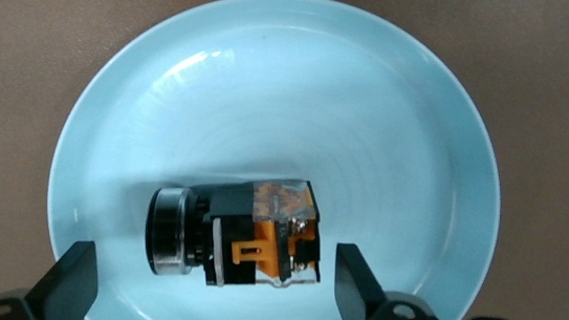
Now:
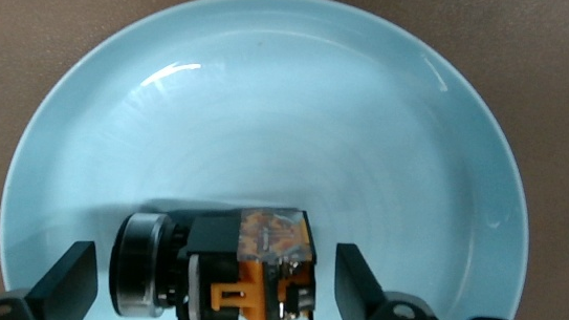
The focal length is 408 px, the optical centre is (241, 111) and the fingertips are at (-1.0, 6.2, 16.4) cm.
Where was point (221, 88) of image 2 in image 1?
[232, 77]
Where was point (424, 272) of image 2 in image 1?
[414, 230]
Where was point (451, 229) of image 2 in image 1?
[436, 194]
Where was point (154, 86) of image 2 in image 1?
[173, 78]
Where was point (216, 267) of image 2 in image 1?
[236, 226]
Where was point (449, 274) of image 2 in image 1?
[435, 231]
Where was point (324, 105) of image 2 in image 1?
[323, 90]
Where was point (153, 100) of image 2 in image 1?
[173, 90]
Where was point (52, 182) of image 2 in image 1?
[89, 166]
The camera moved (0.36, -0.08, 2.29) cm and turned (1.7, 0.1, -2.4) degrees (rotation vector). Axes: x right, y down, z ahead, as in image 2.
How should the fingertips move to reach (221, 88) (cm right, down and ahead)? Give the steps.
Same point in image 1: (232, 77)
Lens distortion: small
With the camera's turn undone = (232, 77) rotated by (-1.7, -0.1, 2.4) degrees = (232, 89)
Parallax in x = 232 - 221 = 11 px
Pixels from centre = 232 - 241 = -9 px
Depth = (focal length · move right - pixels from centre · move ahead) / parallax = (408 · 0.36 - (-9) · 2.29) / 11 = (146.88 - (-20.61)) / 11 = 167.49 / 11 = 15.2 cm
Right of the camera = (x - centre x) · depth / focal length = (221 - 241) · 15.2 / 408 = -0.7 cm
Down from the camera = (y - centre y) · depth / focal length = (88 - 111) · 15.2 / 408 = -0.9 cm
Offset = (right, down, depth) - fingertips = (-0.7, -0.9, 15.2) - (-1.0, 6.2, 16.4) = (0.3, -7.1, -1.2) cm
Would closing now pinch that exact spot? no
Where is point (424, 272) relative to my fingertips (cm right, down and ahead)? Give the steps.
Same point in image 1: (414, 230)
Lens distortion: small
With the camera's turn undone = (414, 230) rotated by (-1.7, -0.1, 2.4) degrees = (409, 250)
Parallax in y = 250 - 272 = -22 px
Pixels from centre = 250 - 111 = 139 px
Depth = (focal length · move down - pixels from centre · move ahead) / parallax = (408 · (-0.08) - 139 · 2.29) / (-22) = (-32.64 - 318.31) / (-22) = -350.95 / (-22) = 16.0 cm
Right of the camera ≈ 7.3 cm
Down from the camera ≈ 6.4 cm
Offset = (right, down, depth) - fingertips = (7.3, 6.4, 16.0) - (-1.0, 6.2, 16.4) = (8.3, 0.2, -0.4) cm
Would closing now pinch that exact spot? no
